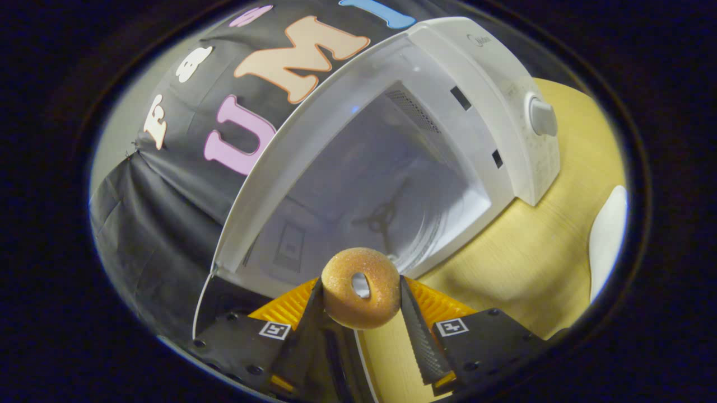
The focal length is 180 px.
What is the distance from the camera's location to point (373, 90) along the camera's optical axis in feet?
0.299

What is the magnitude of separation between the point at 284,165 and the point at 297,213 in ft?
0.959

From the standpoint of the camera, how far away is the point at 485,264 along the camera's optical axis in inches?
6.65

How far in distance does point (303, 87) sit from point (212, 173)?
1.592ft

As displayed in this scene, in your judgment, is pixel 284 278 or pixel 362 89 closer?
pixel 362 89

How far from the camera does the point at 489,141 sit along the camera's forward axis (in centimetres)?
12.0

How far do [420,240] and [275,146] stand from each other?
198mm

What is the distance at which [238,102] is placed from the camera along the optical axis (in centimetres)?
37.0

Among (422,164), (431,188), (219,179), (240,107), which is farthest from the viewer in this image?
(219,179)

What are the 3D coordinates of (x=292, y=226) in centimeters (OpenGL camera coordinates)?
(-14.0, -4.9, -35.2)

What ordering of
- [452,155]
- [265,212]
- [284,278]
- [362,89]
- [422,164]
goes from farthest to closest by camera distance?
[422,164] → [284,278] → [452,155] → [265,212] → [362,89]

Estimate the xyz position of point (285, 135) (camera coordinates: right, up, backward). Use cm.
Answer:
(-4.8, 5.2, -10.1)

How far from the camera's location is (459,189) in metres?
0.214

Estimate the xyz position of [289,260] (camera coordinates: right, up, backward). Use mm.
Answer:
(-114, -101, -266)

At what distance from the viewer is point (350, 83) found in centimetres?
8.6

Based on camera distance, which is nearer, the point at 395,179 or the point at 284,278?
the point at 284,278

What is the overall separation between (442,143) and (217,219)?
0.853 m

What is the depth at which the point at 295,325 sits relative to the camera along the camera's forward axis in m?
0.069

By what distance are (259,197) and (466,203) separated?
224 millimetres

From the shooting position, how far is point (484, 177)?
14.6cm

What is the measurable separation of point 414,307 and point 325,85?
0.529ft

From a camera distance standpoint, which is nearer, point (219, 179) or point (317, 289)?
point (317, 289)

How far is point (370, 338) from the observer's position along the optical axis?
0.676ft
